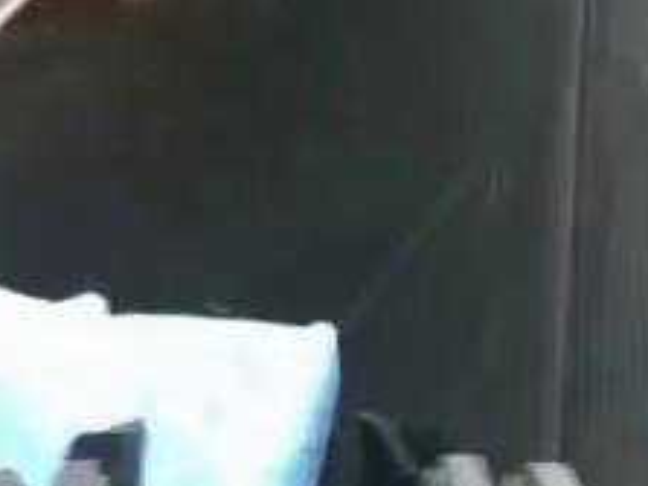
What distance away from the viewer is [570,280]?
29.1 centimetres

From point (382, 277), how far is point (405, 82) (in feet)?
0.422

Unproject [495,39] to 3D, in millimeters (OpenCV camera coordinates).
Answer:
(73, -88, 423)

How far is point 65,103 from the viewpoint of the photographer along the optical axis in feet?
1.729

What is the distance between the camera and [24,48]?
2.056ft

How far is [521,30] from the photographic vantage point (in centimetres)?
42.4

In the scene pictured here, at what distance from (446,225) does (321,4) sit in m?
0.227

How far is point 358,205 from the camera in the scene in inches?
14.04

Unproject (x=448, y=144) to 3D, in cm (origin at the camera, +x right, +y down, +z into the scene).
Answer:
(4.6, -3.8, 37.0)

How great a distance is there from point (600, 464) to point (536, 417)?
2.2 centimetres

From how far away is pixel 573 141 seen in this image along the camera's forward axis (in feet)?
1.136

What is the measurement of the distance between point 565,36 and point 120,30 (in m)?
0.302

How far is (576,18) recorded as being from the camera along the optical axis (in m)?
0.414

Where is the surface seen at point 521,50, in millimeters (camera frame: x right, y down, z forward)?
(81, -80, 410)

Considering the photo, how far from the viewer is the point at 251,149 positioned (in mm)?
415

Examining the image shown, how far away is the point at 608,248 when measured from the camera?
29.7cm
